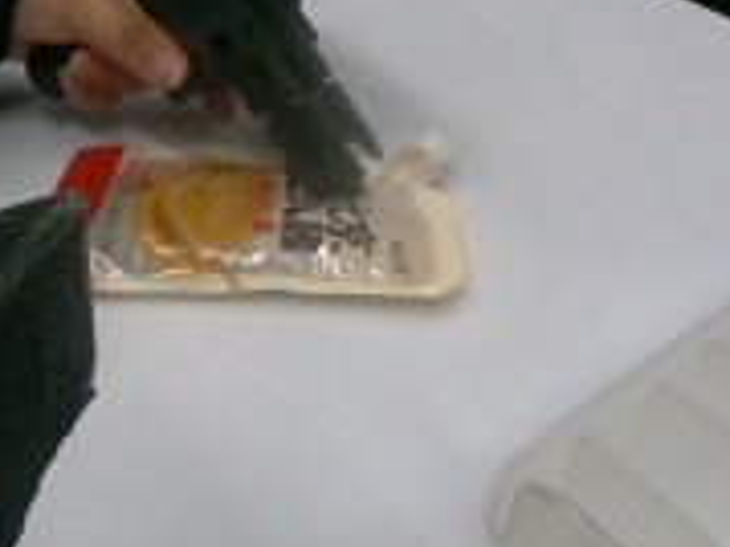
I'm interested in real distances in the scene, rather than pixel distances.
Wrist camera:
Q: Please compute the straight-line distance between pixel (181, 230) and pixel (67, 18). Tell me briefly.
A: ~109 mm
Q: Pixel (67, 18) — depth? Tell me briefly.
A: About 360 mm from the camera.
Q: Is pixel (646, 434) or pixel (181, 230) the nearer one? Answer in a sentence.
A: I'd say pixel (646, 434).
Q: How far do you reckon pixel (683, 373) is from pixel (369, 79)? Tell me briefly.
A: Straight line: 265 mm.
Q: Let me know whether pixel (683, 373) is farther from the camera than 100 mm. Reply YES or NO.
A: YES
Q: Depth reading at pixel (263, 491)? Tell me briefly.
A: 274 mm from the camera.
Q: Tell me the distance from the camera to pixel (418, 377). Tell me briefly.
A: Somewhere near 312 mm.
